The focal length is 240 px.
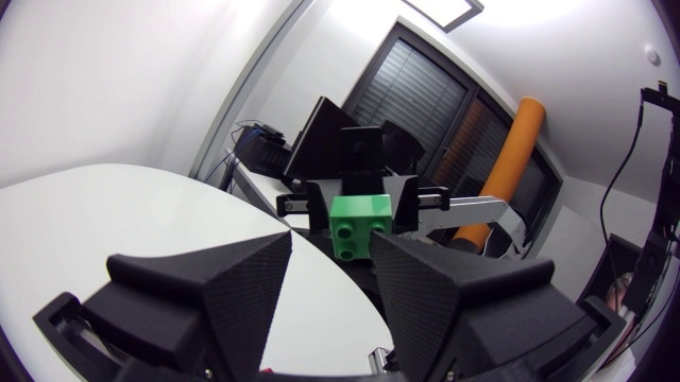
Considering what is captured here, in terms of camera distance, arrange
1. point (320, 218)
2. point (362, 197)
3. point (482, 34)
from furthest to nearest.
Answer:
1. point (482, 34)
2. point (320, 218)
3. point (362, 197)

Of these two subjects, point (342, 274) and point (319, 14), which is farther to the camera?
point (319, 14)

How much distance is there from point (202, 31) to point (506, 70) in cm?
299.4

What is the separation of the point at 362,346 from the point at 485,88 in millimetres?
3246

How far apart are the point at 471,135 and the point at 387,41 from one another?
161.2 cm

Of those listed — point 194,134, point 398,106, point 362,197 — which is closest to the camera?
point 362,197

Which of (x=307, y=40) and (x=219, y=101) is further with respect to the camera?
(x=307, y=40)

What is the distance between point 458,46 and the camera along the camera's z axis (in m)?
2.34

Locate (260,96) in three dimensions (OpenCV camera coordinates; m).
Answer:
(-0.576, -0.649, 1.930)

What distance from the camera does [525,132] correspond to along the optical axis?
2.02 m

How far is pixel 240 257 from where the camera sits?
6.7cm

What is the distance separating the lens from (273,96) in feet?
6.90

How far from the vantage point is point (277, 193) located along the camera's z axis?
120.3 centimetres

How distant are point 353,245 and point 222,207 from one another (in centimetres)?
72.3

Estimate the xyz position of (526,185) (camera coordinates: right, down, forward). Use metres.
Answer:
(3.208, 0.207, 2.946)

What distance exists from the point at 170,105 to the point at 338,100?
5.480 ft

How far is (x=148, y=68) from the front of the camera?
0.52 m

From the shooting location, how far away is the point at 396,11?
2140 mm

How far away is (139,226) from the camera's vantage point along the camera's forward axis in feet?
1.35

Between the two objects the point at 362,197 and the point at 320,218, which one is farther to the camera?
the point at 320,218

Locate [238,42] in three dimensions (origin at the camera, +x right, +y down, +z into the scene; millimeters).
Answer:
(-410, -589, 933)

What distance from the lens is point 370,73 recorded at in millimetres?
2573

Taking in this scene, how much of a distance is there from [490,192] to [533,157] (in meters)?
1.89
